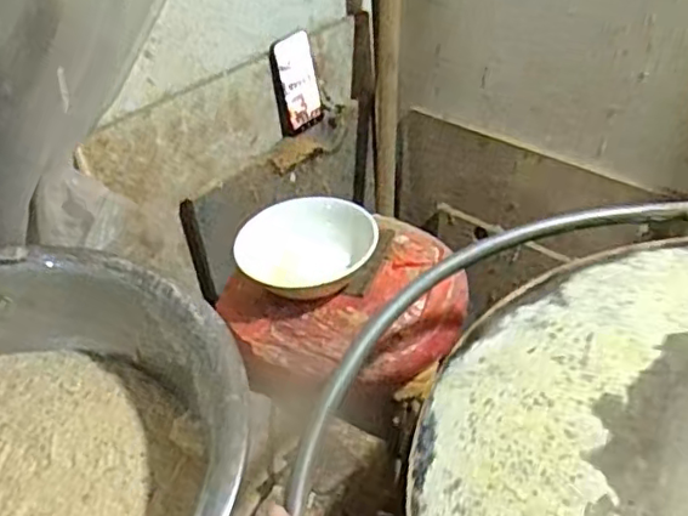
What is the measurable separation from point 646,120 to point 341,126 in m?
0.504

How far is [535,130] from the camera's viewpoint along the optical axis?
1186mm

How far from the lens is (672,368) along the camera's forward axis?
1.992 ft

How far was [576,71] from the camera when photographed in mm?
1098

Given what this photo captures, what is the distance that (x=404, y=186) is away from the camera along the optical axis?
139.8 cm

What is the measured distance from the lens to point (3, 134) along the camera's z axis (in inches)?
34.28

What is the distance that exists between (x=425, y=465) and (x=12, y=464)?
467mm

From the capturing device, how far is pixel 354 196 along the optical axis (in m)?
1.393

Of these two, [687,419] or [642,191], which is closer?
[687,419]

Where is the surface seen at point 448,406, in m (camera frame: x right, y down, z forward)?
(0.086, 0.122, 0.591)

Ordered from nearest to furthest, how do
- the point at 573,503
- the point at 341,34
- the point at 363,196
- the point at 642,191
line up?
the point at 573,503 → the point at 642,191 → the point at 341,34 → the point at 363,196

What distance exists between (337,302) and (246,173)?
0.366 metres

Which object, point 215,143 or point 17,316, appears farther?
point 215,143

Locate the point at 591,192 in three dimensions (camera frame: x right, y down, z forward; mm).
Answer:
(395, -105, 1159)

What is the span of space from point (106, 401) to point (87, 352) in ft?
0.302

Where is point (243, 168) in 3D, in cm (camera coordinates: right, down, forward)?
(-16.7, -14.9, 117.0)

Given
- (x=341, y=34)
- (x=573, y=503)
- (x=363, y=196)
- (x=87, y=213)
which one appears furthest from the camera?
(x=363, y=196)

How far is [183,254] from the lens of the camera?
114.4cm

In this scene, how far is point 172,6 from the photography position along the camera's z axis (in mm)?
1009

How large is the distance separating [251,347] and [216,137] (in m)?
0.407

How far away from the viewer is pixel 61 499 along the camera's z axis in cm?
70.7

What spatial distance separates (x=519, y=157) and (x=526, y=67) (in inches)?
5.96

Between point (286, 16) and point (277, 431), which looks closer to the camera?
point (277, 431)
